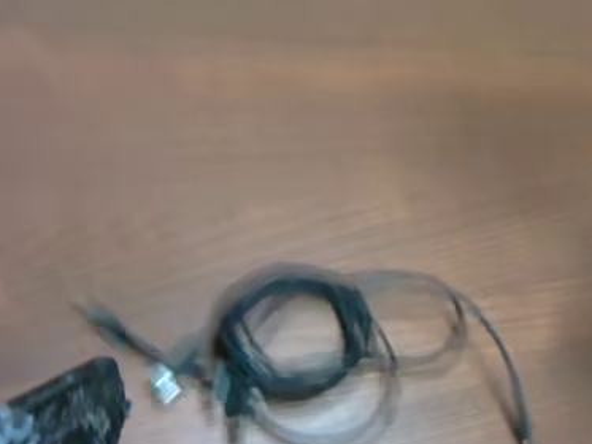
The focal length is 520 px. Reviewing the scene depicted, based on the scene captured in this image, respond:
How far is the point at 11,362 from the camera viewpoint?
0.36m

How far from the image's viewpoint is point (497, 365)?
40.8 centimetres

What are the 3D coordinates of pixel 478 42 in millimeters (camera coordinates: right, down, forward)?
(254, -252, 682)

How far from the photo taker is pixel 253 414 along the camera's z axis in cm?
36.0

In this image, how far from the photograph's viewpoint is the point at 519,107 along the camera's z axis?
0.65m

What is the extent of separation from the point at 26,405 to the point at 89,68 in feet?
1.75

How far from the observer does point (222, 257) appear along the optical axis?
43.4cm

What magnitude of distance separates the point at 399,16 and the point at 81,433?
631 millimetres

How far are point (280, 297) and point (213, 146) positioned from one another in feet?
0.57

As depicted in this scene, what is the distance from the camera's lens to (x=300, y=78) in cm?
60.5

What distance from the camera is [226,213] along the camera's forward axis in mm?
464

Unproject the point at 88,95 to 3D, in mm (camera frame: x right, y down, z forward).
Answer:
(-195, -121, 526)

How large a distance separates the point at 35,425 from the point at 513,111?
676 mm

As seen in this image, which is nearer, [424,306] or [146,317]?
[146,317]

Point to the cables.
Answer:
(300, 348)

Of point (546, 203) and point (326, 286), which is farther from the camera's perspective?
point (546, 203)

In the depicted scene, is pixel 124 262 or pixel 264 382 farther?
pixel 124 262

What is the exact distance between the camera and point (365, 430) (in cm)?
36.3
